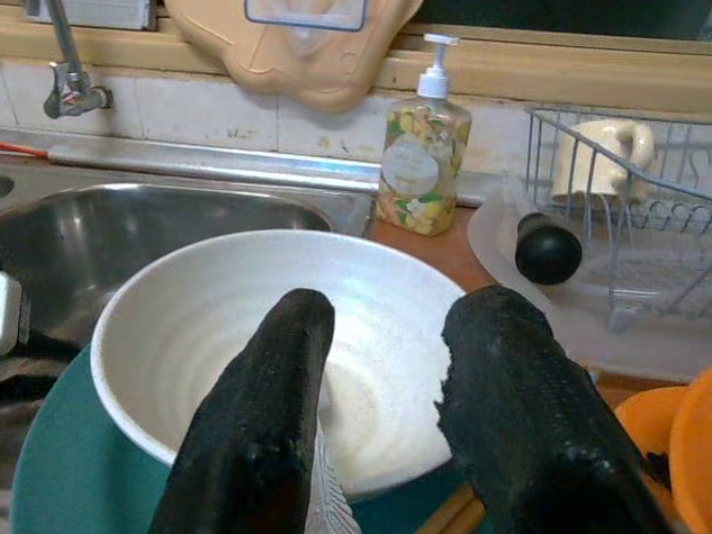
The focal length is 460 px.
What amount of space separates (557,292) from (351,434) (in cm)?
20.5

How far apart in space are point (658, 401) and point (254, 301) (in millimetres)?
224

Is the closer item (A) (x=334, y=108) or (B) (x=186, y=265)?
(B) (x=186, y=265)

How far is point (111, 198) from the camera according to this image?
0.532 meters

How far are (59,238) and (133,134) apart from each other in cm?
17.9

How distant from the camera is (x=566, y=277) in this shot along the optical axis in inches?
13.07

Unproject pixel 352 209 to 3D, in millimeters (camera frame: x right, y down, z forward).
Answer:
(-4, -63, 496)

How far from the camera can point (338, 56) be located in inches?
19.95

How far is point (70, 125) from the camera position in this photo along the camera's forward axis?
608mm

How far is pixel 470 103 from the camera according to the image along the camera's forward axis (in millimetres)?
526

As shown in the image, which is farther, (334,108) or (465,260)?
(334,108)

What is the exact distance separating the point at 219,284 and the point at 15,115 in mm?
586

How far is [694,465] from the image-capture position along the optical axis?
0.166 metres

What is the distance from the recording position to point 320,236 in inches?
10.25

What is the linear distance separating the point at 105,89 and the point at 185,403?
538mm

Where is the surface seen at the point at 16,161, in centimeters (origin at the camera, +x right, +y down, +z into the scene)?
(-44.1, -13.7, 58.1)

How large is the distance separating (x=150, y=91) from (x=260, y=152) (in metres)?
0.161

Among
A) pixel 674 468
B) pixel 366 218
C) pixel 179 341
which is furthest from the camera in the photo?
pixel 366 218

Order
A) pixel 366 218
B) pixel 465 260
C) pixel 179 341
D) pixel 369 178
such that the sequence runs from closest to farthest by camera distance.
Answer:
pixel 179 341
pixel 465 260
pixel 366 218
pixel 369 178

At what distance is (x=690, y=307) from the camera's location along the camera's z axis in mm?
324

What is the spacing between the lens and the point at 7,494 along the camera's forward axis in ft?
0.622

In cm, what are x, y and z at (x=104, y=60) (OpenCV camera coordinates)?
(-32.6, -26.8, 57.8)

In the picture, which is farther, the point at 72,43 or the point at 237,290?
the point at 72,43
